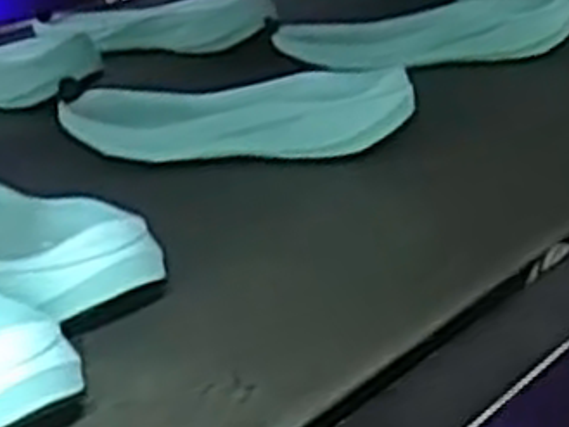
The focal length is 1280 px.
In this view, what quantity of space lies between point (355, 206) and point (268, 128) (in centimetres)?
8.7

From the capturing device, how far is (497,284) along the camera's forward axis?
1.692 ft

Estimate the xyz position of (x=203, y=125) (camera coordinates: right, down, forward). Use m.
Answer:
(-0.046, -0.050, 0.738)

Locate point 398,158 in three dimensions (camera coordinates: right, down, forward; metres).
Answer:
(0.066, -0.032, 0.743)

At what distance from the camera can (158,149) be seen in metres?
0.74

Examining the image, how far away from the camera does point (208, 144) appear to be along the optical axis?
0.73 metres

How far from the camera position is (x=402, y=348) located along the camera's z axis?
465mm

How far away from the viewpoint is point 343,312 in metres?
0.51

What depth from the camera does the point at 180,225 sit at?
2.129ft

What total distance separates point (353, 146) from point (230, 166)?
70 millimetres

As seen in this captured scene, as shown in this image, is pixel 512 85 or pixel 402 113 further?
pixel 512 85

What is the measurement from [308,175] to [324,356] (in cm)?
25.4

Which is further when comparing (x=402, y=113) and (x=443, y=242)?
(x=402, y=113)

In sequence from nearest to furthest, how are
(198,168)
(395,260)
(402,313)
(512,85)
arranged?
(402,313)
(395,260)
(198,168)
(512,85)

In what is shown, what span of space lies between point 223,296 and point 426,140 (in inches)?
10.06

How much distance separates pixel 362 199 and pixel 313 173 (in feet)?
0.20

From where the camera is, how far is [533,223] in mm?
591

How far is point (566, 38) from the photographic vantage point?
3.020ft

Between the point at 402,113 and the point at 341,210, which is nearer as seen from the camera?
the point at 341,210

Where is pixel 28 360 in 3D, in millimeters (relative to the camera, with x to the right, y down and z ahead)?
(-84, 48, 429)

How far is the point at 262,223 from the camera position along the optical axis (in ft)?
2.10

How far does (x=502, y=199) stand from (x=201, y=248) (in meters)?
0.15

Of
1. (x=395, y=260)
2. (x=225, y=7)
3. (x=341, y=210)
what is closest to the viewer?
(x=395, y=260)
